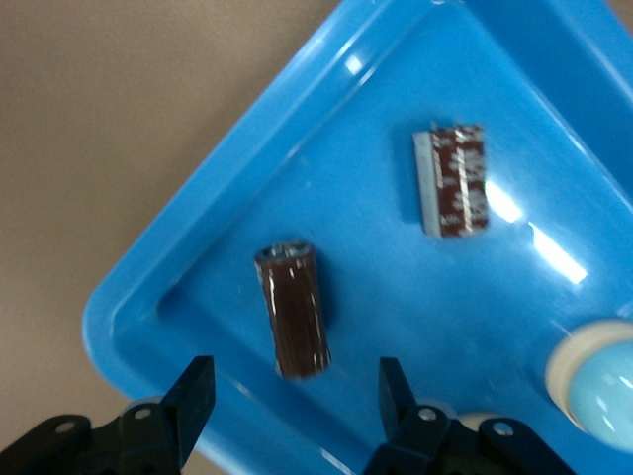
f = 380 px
The span of the dark brown capacitor near (x=287, y=266) along its longest direction is 64 mm.
Side to side, the width of the dark brown capacitor near (x=287, y=266) is about 24 mm.
In the real scene, the dark brown capacitor near (x=287, y=266) and the blue tray near (x=315, y=167) are separated by 50 mm, point to point.
